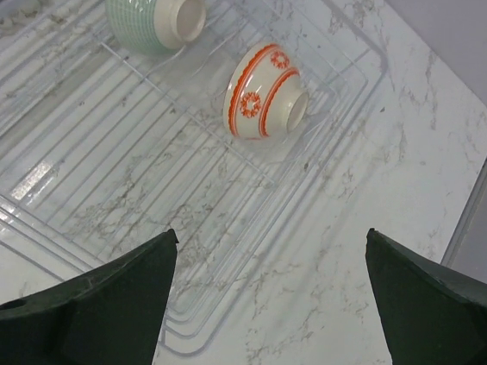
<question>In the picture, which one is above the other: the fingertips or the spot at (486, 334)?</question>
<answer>The fingertips appear above the spot at (486, 334) in the picture.</answer>
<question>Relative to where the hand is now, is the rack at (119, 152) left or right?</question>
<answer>Confirmed: left.</answer>
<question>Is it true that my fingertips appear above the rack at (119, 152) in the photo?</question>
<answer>No.</answer>
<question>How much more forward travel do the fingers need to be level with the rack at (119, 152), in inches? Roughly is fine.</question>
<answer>Looks like 8 in.</answer>
